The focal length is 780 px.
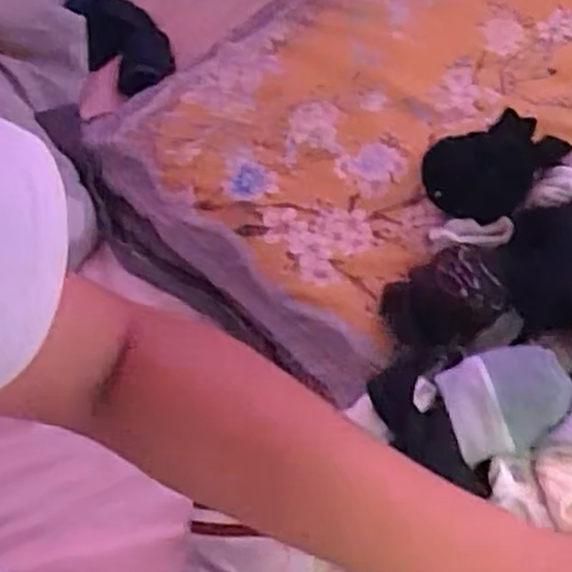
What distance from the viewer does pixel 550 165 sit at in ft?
1.937

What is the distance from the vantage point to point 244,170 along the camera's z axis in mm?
700

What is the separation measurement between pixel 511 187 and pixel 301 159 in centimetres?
18.8

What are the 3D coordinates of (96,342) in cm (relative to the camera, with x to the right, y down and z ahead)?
(-9.1, 2.6, 41.0)

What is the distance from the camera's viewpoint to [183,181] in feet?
2.347

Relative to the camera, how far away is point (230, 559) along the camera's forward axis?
0.547 metres

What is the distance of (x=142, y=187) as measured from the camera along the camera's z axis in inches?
29.13

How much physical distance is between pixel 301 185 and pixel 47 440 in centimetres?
29.2

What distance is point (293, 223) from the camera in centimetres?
66.2

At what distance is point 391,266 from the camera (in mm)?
619

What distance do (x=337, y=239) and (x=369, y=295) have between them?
0.198 feet

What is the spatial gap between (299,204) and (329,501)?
1.244 ft

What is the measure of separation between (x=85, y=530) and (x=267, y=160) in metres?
0.326

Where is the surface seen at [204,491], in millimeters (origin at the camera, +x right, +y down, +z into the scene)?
(-34, 92, 375)

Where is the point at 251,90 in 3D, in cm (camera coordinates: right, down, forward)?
(-3.1, -19.0, 75.6)

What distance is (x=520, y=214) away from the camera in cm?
58.8

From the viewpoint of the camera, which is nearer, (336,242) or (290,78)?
(336,242)

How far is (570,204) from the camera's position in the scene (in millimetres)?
566

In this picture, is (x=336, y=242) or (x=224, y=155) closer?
(x=336, y=242)

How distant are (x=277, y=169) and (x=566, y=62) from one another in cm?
28.6
